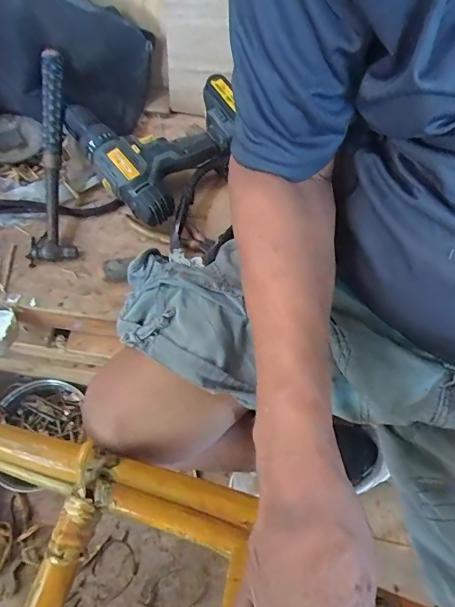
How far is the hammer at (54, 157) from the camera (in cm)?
53.3
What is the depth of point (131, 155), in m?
0.507
